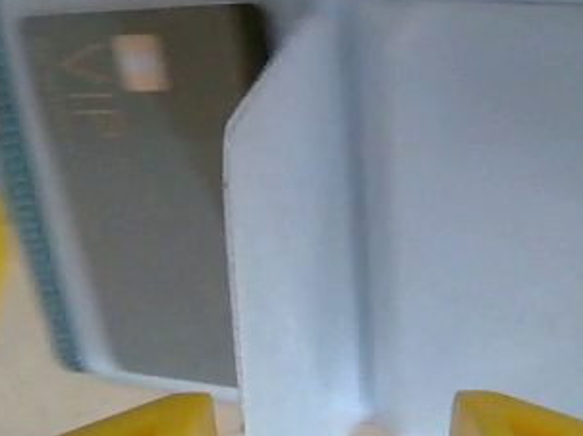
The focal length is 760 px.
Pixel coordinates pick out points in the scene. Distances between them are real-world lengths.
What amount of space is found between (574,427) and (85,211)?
11.3 centimetres

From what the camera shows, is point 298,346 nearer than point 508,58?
No

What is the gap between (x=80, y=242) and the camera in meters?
0.168

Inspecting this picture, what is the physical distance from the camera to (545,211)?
121 millimetres

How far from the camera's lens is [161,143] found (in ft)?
0.484

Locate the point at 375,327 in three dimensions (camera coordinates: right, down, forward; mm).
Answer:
(16, 21, 148)

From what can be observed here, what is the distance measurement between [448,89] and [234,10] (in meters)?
0.040

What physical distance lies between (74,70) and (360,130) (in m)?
0.058

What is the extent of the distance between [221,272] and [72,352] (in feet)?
0.189

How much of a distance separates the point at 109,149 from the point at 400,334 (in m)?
0.068

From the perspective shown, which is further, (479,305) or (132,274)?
(132,274)

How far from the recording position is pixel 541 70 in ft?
0.362

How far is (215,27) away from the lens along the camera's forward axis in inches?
5.17

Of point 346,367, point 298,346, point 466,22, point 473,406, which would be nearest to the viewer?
point 473,406

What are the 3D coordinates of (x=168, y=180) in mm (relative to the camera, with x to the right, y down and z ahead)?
(-24, -8, 151)

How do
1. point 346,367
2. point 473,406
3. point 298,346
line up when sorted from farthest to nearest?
point 346,367 > point 298,346 > point 473,406

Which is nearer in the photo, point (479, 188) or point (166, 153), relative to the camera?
point (479, 188)

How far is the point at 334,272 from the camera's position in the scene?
13.9cm

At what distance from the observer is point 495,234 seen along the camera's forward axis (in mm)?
126

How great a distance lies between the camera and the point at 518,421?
0.082 m

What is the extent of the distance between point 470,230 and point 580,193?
0.019m

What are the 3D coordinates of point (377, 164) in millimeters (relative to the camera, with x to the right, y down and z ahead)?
(15, -9, 129)

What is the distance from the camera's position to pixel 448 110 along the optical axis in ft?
0.387
